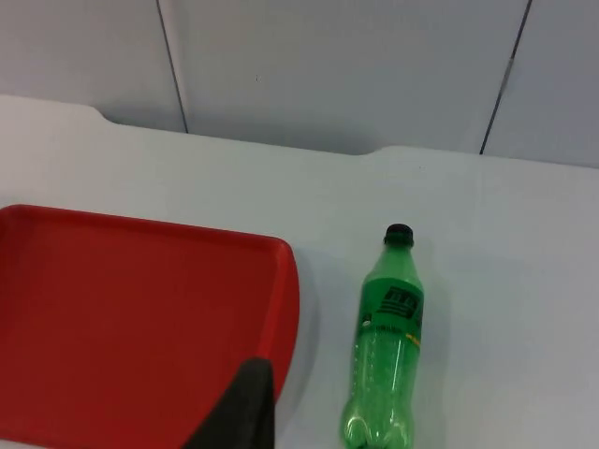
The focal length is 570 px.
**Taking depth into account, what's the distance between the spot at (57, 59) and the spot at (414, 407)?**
About 60.9 cm

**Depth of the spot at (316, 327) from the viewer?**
About 57.8 cm

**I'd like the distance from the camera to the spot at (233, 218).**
About 66.9 cm

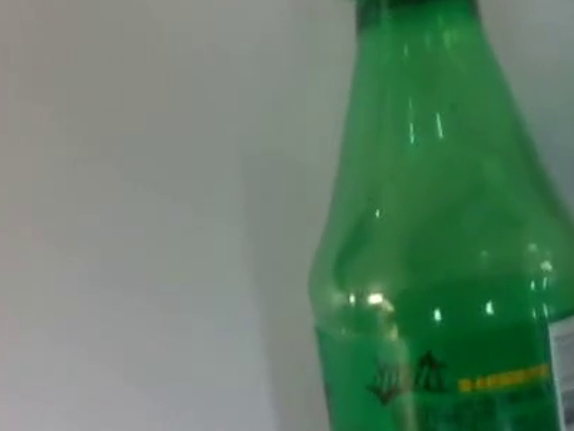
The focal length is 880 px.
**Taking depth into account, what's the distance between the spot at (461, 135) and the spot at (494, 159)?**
About 0.8 cm

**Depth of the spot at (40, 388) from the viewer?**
About 21.6 cm

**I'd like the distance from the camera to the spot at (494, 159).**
About 17.3 cm

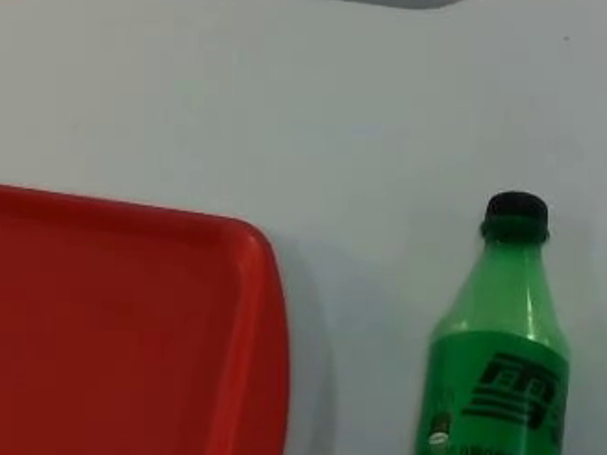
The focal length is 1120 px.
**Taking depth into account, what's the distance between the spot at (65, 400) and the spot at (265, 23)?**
About 24.6 cm

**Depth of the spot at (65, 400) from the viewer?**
About 52.1 cm

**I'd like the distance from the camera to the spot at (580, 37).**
About 63.1 cm

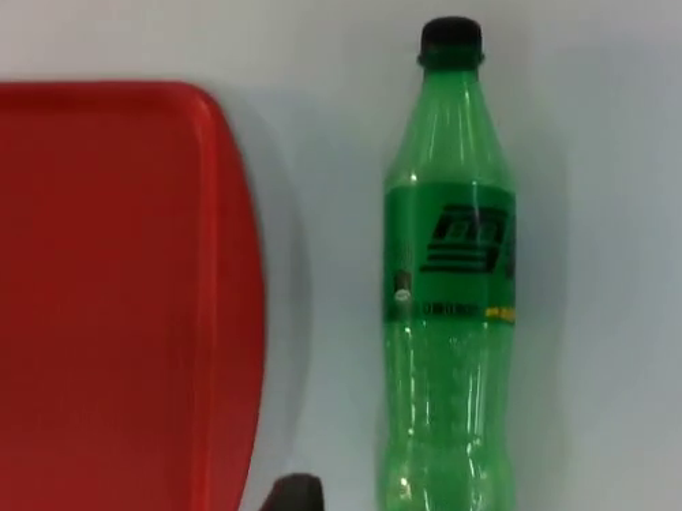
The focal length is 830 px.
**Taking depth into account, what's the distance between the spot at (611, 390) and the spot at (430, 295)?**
About 11.3 cm

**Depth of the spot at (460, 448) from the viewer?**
About 35.1 cm

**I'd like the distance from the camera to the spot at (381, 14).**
About 43.9 cm

